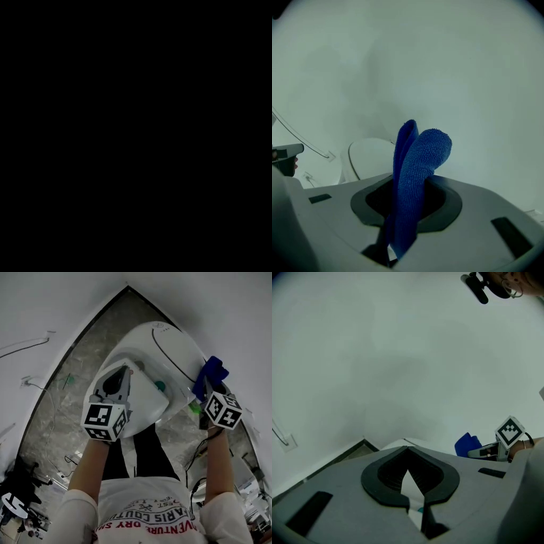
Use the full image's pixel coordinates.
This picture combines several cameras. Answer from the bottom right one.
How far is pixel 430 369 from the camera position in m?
0.440

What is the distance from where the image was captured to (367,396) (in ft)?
2.048

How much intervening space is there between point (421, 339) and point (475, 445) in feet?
2.014

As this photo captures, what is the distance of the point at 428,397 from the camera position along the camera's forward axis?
47.5cm

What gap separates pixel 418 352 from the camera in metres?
0.434

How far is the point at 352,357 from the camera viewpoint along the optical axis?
0.378m

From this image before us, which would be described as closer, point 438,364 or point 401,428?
point 438,364

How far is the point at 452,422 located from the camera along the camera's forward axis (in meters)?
0.463

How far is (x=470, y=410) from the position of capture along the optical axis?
0.414 meters

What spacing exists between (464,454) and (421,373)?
45.6 centimetres

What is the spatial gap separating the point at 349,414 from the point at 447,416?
0.686m

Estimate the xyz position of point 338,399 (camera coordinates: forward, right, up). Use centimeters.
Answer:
(40.2, -43.0, 5.5)

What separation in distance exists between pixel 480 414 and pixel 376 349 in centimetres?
84.0

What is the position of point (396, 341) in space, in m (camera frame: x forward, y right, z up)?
(0.458, -0.080, 0.458)

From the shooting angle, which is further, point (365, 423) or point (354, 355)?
point (365, 423)

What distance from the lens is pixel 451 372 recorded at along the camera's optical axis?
1.340ft
